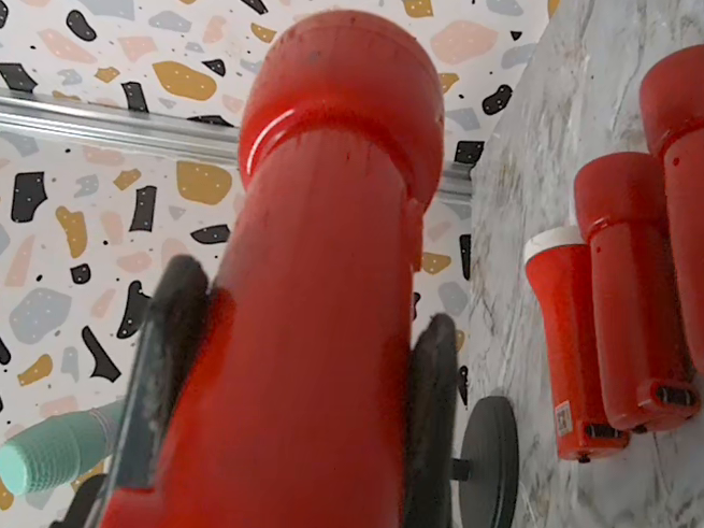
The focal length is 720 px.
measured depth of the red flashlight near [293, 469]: 93 millimetres
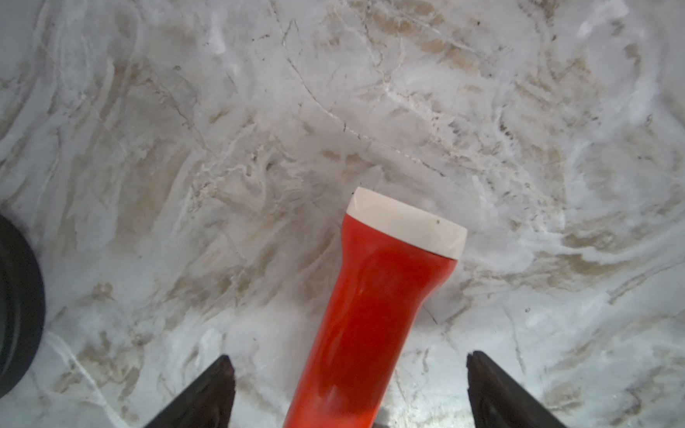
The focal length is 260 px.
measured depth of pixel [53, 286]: 152 millimetres
